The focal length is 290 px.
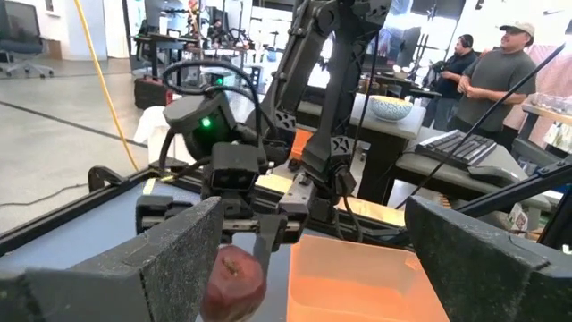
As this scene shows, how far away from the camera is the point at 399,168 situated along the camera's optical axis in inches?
31.15

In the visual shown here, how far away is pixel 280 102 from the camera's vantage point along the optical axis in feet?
1.32

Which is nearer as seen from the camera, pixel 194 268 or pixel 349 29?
pixel 194 268

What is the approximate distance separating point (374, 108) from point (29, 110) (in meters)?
4.06

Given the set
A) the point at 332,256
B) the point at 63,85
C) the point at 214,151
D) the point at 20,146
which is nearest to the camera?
the point at 214,151

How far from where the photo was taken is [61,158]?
240.9cm

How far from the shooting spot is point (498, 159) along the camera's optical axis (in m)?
0.91

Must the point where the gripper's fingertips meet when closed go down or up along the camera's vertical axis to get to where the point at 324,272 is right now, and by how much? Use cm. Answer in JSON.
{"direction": "down", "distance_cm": 13.3}

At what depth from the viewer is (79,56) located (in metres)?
5.41

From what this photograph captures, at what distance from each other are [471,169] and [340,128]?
0.49 m

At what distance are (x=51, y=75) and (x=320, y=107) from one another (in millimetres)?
5607

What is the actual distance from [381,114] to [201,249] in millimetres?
794

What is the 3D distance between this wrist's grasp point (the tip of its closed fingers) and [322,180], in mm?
404

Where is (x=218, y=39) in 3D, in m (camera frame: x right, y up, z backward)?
(-1.129, 2.005, -4.662)

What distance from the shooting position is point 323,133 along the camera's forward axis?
488 mm

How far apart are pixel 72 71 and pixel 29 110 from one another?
218.7cm

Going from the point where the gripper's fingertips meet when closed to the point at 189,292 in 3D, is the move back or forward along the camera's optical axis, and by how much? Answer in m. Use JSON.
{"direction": "back", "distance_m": 0.028}

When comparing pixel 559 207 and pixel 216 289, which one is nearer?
pixel 216 289

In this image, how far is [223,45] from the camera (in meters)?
4.79

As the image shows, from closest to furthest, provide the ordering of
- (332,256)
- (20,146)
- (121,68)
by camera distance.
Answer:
(332,256)
(20,146)
(121,68)

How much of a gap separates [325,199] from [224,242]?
9.81 inches

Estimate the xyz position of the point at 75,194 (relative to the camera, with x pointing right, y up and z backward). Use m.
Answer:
(-1.490, -0.215, -2.004)

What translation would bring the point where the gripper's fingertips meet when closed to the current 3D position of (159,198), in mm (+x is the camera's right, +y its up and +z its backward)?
(-142, -16, -186)

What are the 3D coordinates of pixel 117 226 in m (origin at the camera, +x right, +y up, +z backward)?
(-0.272, -0.100, -0.458)

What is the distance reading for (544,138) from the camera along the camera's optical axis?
8.412ft

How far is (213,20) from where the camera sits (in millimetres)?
4536

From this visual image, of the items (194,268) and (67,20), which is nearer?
(194,268)
